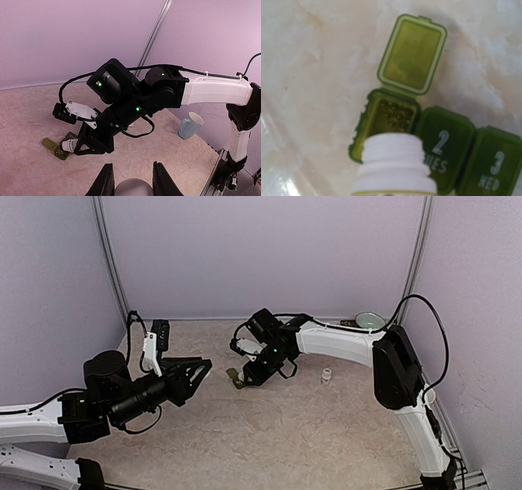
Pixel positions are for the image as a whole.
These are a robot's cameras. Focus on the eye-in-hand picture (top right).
Input: Give the depth of the containers near (x=447, y=152) relative to the camera. (Unit: m) No need to be exact. Answer in a sentence.
Output: Seen from the camera, the containers near (x=447, y=152) lie at a depth of 0.11 meters.
Input: Which is closest to the camera between the white pill bottle near (x=391, y=172) and the spot at (x=261, y=30)? Answer in a sentence.
Output: From the camera's viewpoint, the closer of the white pill bottle near (x=391, y=172) and the spot at (x=261, y=30) is the white pill bottle near (x=391, y=172).
Input: Compare the depth of the spot at (x=464, y=136) and the spot at (x=473, y=65); which is closer to the camera? Answer in a sentence.
Output: Of the spot at (x=464, y=136) and the spot at (x=473, y=65), the shallower in depth is the spot at (x=464, y=136).
Input: Does the camera see the spot at (x=299, y=109) from a shorter distance than the spot at (x=431, y=136)?
Output: no
Input: distance camera the spot at (x=287, y=79)
(Unit: m) No need to be exact. Answer in a sentence.
Output: The camera's distance to the spot at (x=287, y=79) comes out to 0.15 meters.
